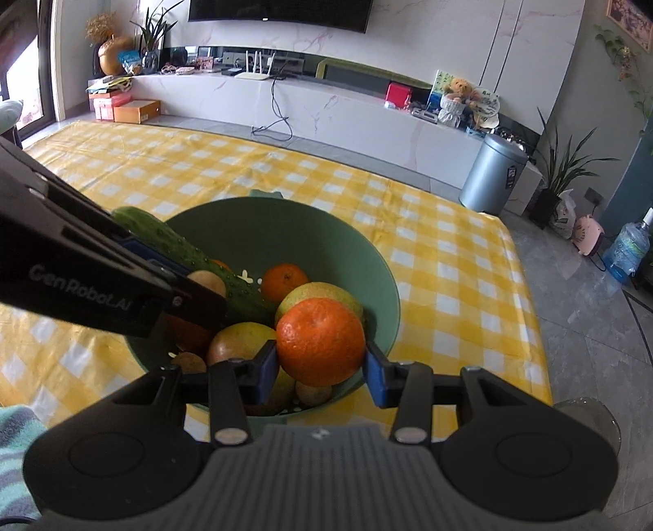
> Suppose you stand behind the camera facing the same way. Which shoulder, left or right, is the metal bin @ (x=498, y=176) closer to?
right
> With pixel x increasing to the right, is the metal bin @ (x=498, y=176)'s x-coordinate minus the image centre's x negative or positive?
positive
